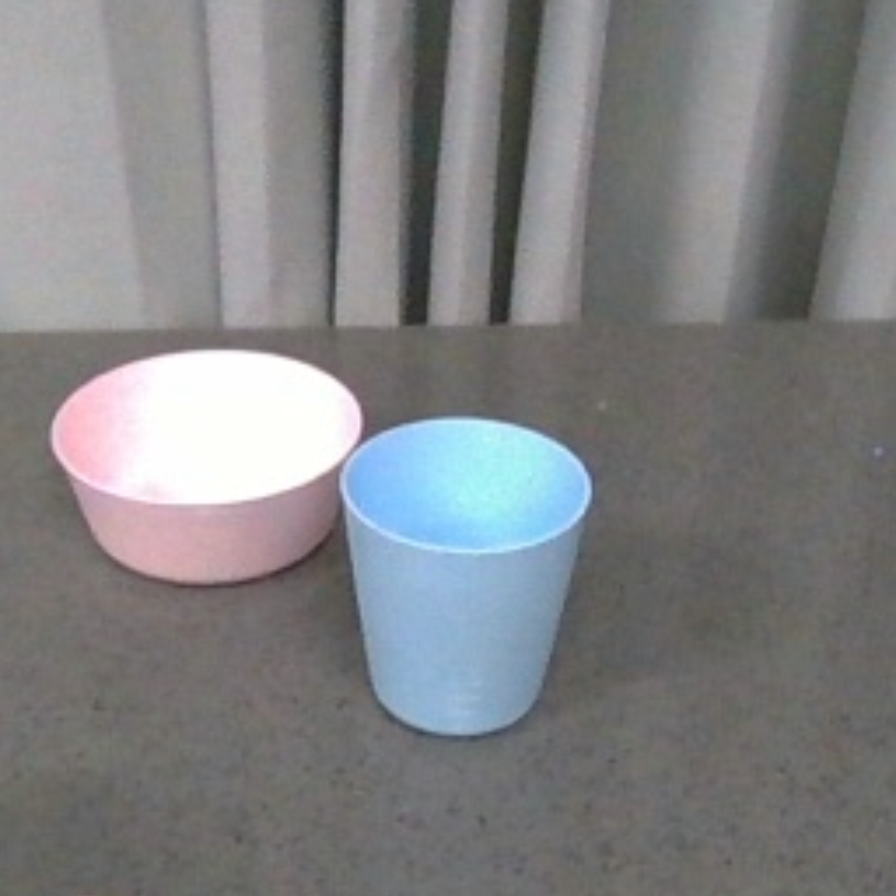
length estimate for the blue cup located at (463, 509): 4 inches
